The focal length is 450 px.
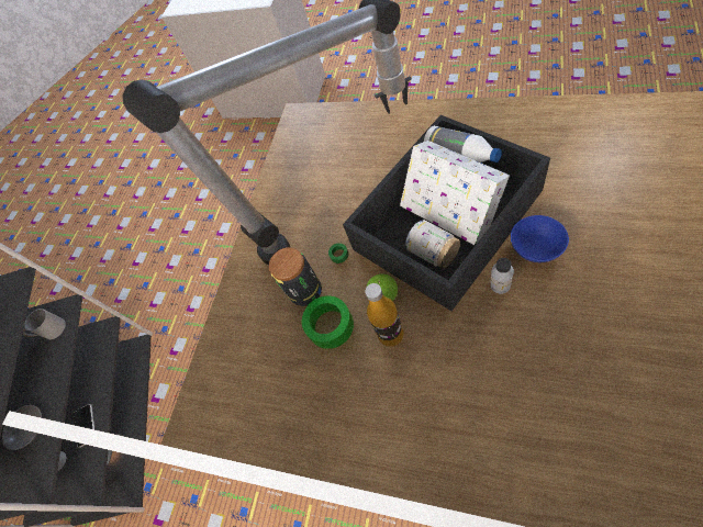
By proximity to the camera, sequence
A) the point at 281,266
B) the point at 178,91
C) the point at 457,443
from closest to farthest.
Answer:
the point at 178,91 → the point at 457,443 → the point at 281,266

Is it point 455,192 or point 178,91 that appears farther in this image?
point 455,192

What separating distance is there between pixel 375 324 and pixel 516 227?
1.387 feet

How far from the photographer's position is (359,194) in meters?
1.245

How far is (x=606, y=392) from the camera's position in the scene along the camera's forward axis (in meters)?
0.876

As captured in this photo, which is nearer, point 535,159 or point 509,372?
point 509,372

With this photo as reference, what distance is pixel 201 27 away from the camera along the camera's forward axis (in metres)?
2.194

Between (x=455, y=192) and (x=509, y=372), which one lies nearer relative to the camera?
(x=509, y=372)

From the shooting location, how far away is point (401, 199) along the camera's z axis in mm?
1144

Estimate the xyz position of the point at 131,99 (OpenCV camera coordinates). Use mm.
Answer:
(-359, -267, 732)

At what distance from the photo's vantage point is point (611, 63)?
229.0 centimetres

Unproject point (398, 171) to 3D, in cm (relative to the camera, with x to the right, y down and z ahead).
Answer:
(11.5, -22.7, 111.1)

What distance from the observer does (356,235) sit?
3.460 feet

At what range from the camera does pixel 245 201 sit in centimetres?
100.1

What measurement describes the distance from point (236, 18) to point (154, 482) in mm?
2051

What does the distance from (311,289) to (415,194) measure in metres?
0.346

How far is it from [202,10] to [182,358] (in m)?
1.625

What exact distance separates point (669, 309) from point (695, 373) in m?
0.135

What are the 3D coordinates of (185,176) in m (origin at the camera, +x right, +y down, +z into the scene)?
(-0.951, -0.499, 2.567)

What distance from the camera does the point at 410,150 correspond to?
3.690 feet

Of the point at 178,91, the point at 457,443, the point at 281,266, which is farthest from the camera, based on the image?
the point at 281,266

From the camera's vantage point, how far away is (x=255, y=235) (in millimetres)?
1079

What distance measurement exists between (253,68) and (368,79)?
6.437 ft
